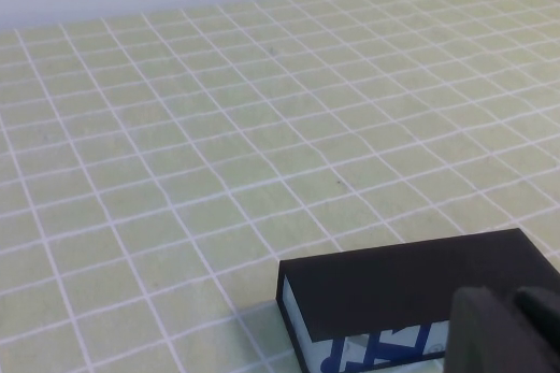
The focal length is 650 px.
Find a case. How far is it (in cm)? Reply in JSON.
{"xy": [419, 300], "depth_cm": 38.0}
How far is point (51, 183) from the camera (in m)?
0.533
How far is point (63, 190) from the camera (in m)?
0.524
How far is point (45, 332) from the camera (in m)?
0.409
